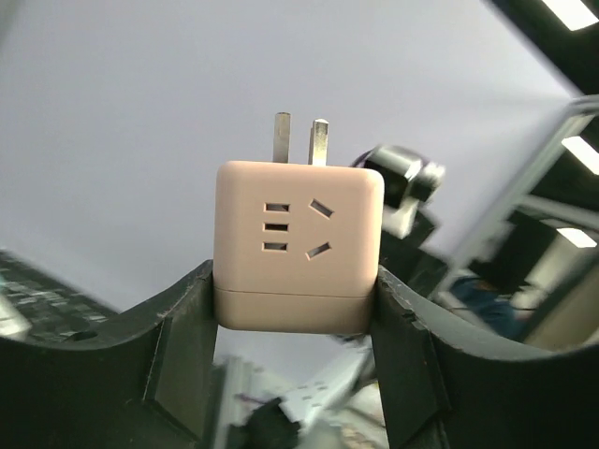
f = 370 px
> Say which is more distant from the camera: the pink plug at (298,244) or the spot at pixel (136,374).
The pink plug at (298,244)
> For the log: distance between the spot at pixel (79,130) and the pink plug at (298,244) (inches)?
~29.9 inches
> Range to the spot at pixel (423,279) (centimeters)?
~28.0 centimeters
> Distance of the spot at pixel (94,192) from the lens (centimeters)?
~74.1 centimeters
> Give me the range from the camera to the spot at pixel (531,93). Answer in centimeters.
~76.4 centimeters
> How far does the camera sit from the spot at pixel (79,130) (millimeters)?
~709 millimeters
